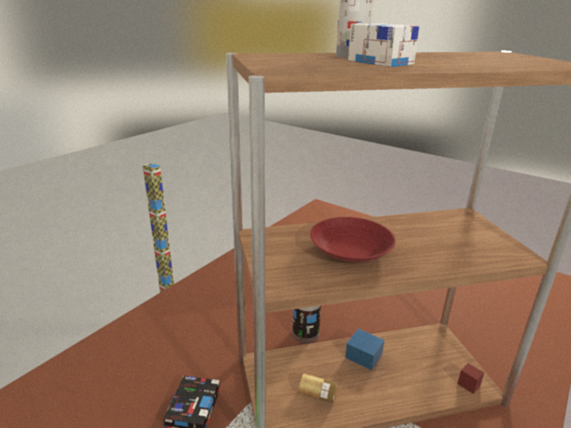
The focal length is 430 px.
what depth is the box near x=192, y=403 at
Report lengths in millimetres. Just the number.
719
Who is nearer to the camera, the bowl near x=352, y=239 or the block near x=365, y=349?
bowl
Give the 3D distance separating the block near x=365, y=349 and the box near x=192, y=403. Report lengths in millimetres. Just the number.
321
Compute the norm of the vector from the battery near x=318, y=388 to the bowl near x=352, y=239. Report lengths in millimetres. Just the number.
264
